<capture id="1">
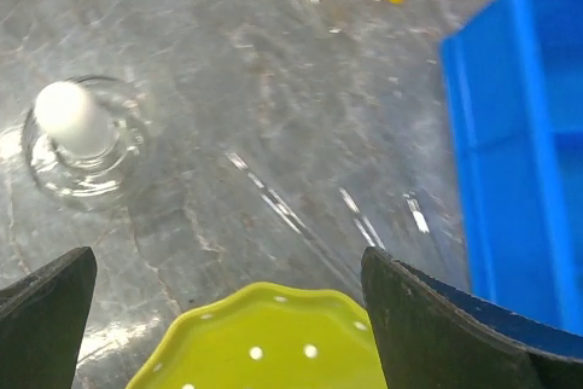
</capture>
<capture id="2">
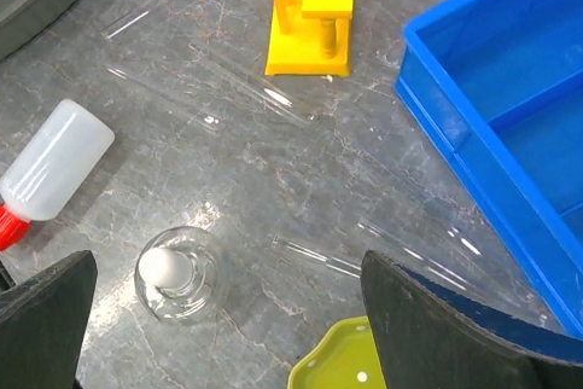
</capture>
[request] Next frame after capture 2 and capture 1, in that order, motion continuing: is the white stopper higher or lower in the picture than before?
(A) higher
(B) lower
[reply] (A) higher
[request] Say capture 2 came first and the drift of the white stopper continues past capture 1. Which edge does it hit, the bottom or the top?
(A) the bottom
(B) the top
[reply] (B) the top
